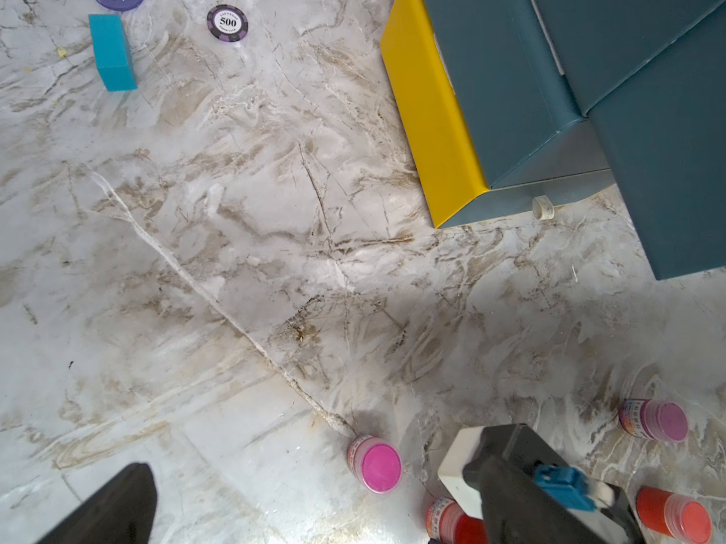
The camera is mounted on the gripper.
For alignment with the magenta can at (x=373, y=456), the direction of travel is right.
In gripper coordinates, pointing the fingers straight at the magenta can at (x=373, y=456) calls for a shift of 4.1 centimetres to the right and 12.0 centimetres down.
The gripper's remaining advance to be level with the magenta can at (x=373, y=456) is 10.0 centimetres.
